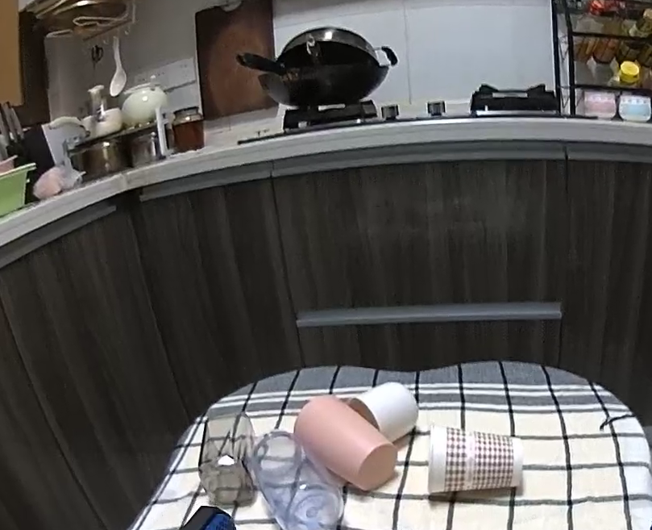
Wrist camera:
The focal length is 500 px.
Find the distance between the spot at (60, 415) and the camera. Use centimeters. 86 cm
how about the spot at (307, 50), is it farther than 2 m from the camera No
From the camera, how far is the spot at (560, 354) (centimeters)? 100 cm
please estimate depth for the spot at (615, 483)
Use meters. 0.41 m
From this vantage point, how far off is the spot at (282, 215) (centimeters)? 106 cm
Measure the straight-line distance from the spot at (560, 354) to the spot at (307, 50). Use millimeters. 882 mm
